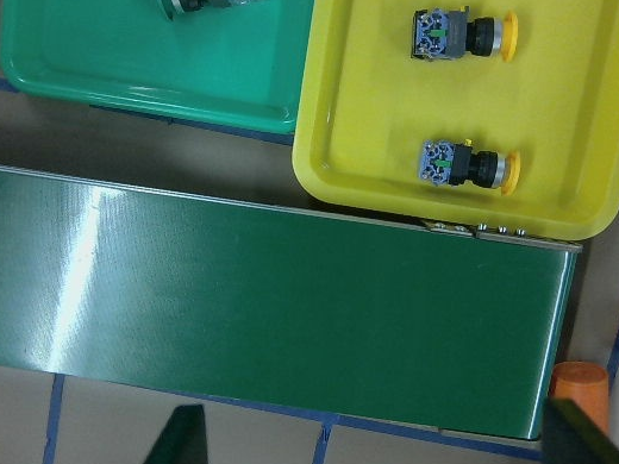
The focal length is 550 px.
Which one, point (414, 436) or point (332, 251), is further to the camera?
point (414, 436)

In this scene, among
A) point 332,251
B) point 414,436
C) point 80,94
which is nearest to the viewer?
point 332,251

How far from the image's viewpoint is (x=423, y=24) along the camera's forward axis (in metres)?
0.413

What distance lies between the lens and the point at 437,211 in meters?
0.436

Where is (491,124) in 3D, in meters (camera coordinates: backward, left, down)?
(-0.449, -0.151, -0.090)

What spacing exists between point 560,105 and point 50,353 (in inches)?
17.64

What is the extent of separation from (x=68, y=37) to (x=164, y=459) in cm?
42.5

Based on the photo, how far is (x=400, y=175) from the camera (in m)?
0.460

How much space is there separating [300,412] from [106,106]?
0.314 m

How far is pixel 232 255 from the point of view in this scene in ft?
1.343

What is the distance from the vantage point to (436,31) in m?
0.409

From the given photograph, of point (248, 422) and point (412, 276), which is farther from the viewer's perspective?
point (248, 422)

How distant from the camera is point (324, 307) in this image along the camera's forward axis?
413 millimetres

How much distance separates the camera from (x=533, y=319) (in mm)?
408

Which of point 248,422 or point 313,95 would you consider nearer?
point 313,95

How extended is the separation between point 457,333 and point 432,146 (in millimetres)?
146

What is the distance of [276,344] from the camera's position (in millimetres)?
420

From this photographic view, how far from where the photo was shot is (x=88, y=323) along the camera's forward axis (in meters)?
0.423

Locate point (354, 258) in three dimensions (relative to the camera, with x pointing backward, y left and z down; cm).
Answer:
(-40.6, -3.3, 2.0)

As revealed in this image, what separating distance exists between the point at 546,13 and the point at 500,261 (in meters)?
0.206

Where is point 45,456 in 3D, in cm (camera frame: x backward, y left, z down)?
(-52.4, 24.3, 20.7)

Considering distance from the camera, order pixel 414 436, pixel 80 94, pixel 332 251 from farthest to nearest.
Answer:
pixel 414 436 → pixel 80 94 → pixel 332 251

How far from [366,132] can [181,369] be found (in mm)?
238
